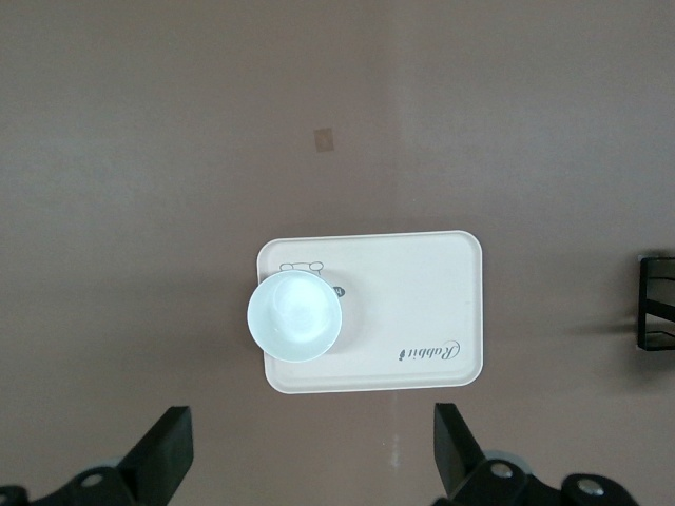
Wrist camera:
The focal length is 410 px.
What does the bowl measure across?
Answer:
12.0 cm
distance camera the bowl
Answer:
55.5 cm
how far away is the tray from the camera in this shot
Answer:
56.9 cm
